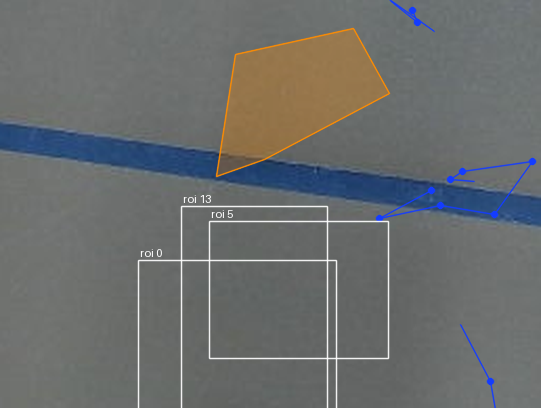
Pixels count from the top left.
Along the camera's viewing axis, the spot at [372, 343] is 33.8 cm out.
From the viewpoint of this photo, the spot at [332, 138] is 34.6 cm away.
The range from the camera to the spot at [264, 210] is 34.8 cm.
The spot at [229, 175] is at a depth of 35.2 cm.
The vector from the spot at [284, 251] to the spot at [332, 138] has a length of 4.4 cm.
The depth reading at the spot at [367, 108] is 34.4 cm.
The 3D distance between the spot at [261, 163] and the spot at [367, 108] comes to 4.3 cm.
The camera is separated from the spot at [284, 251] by 34.6 cm.
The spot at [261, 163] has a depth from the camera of 35.0 cm.
